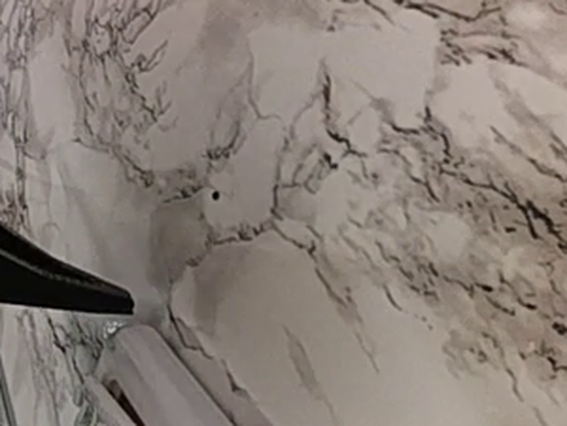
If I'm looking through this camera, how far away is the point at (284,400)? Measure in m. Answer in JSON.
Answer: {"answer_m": 0.173}
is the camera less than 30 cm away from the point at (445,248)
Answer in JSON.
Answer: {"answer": true}
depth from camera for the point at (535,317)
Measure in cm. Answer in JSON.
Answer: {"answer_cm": 12.2}
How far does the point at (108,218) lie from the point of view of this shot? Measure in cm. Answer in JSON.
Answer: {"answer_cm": 27.8}
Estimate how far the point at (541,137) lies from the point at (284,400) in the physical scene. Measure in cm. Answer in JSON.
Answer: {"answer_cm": 9.7}
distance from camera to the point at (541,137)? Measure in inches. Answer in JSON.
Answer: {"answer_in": 5.1}
